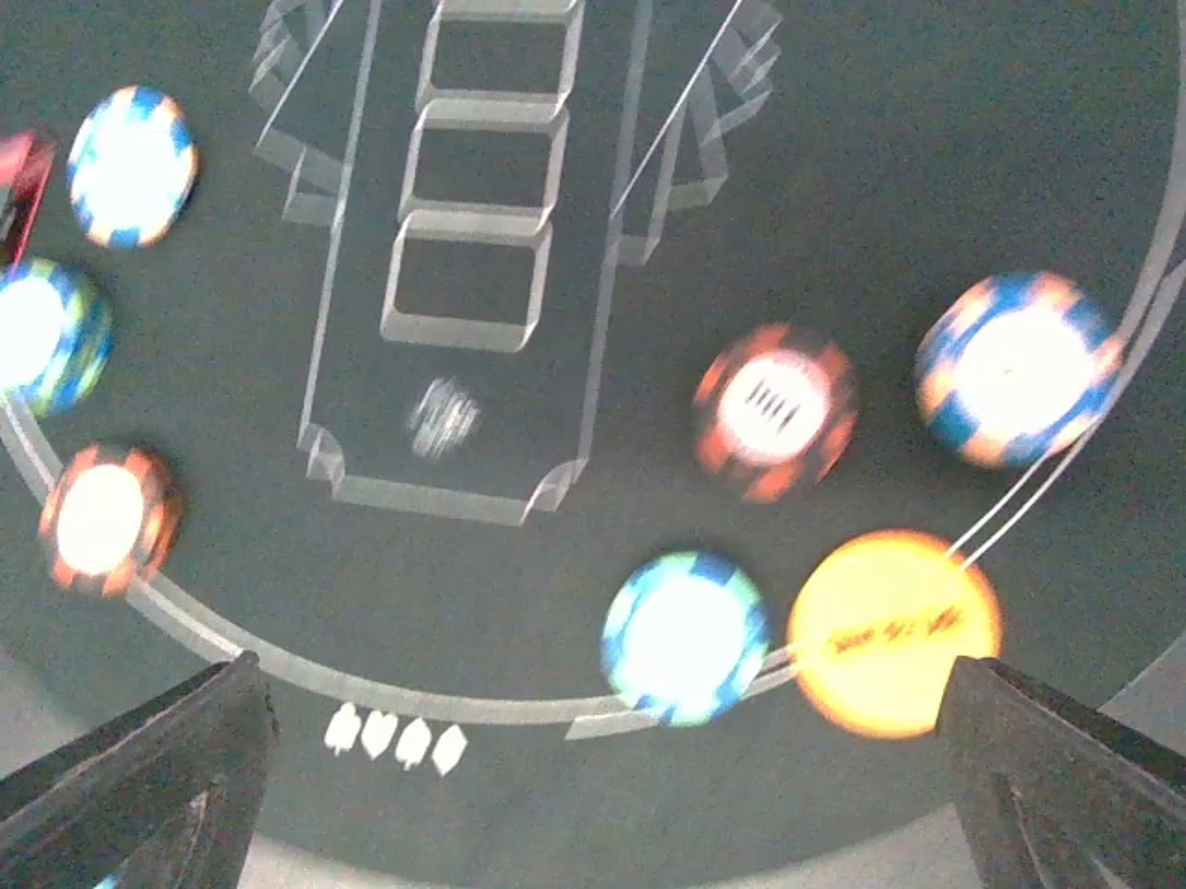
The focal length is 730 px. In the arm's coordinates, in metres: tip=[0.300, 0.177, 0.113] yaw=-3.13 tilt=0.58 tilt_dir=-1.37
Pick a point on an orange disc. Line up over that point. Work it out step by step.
Orange disc: at (883, 619)
Where the gripper would land: (649, 616)
Offset right in the image ~ 0.059 m
Offset up in the image ~ -0.001 m
Image right, in the arm's axes = (cos(yaw), sin(yaw)) = (cos(-3.13), sin(-3.13)) = (-1.000, -0.012)
Image up, in the arm's axes = (-sin(yaw), cos(yaw)) = (0.012, -1.000)
Move = offset right * image right + offset up * image up = 0.059 * (-1.000, -0.012) + (-0.001) * (0.012, -1.000) = (-0.059, 0.000) m
Target = tip + move = (0.300, 0.177) + (-0.059, 0.000) = (0.241, 0.177) m
Distance to move = sqrt((-0.059)**2 + 0.000**2) = 0.059 m
Lined up before moving (within 0.02 m)? 0.059 >= 0.02, so no
